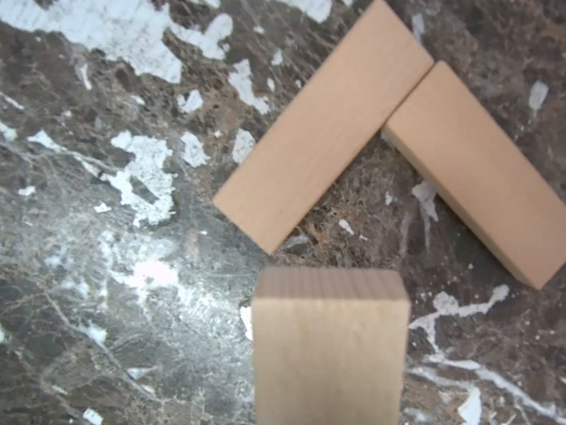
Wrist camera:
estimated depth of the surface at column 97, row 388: 16.7 centimetres
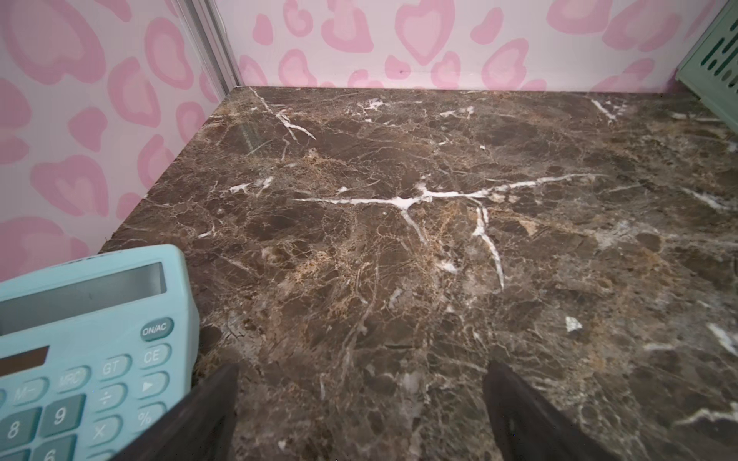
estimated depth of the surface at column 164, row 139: 31.8 centimetres
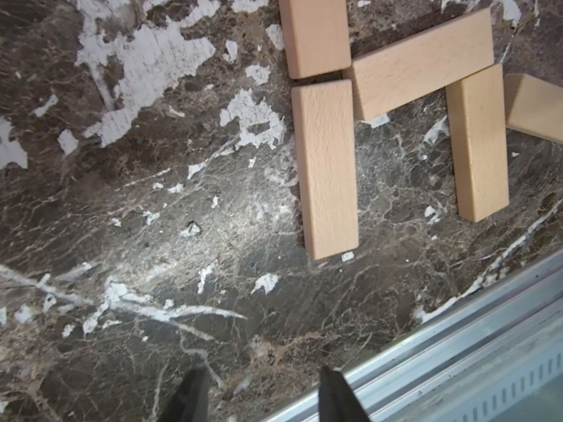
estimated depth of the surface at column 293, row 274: 21.1 centimetres
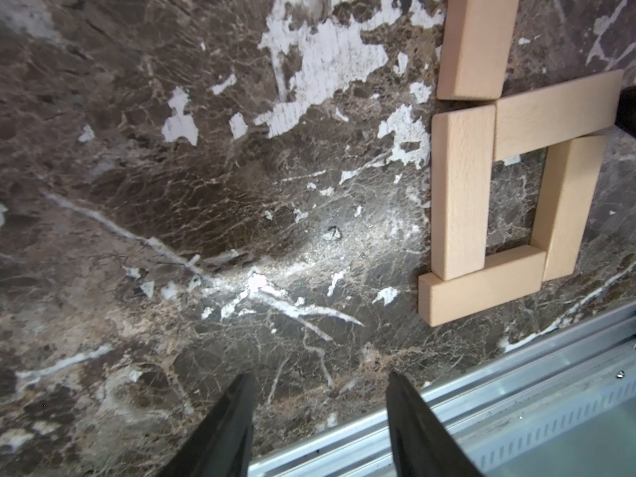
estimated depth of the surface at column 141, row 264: 13.0 centimetres
